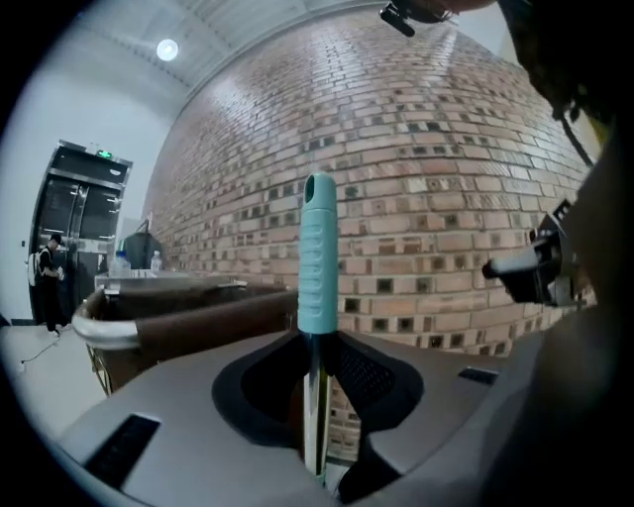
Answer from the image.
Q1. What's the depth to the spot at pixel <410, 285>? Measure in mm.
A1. 378 mm

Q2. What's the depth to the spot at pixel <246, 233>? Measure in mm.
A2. 615 mm

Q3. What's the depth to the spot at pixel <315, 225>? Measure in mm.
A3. 92 mm

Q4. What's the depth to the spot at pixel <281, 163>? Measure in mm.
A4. 568 mm

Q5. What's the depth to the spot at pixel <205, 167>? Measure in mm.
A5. 840 mm

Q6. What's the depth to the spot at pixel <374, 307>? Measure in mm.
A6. 411 mm

